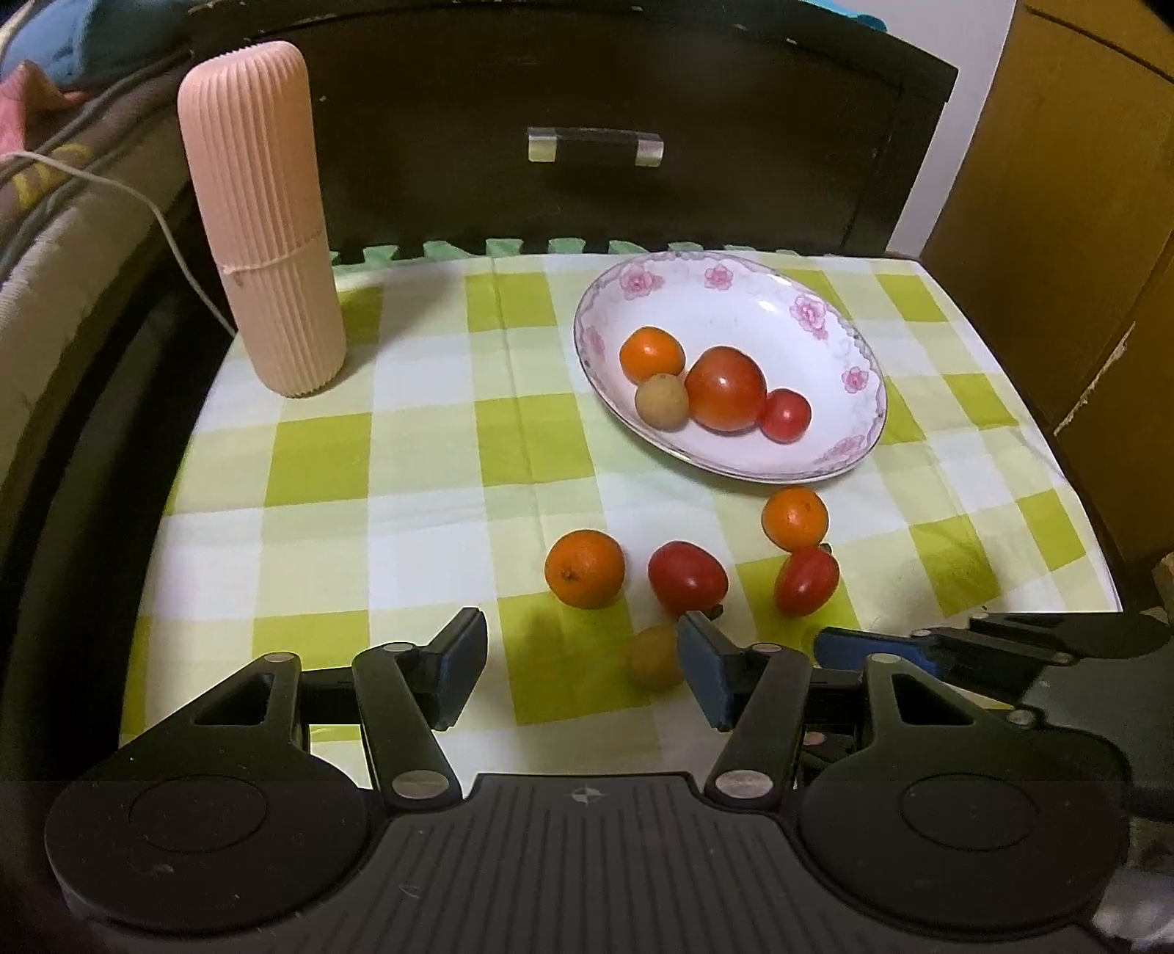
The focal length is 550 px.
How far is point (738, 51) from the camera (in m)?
0.264
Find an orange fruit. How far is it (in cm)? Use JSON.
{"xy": [585, 564], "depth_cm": 21.6}
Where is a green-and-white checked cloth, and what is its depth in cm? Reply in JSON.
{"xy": [332, 525], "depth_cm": 23.9}
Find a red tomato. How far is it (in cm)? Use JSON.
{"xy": [687, 577], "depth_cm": 22.2}
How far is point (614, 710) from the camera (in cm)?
21.1
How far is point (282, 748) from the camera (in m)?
0.062
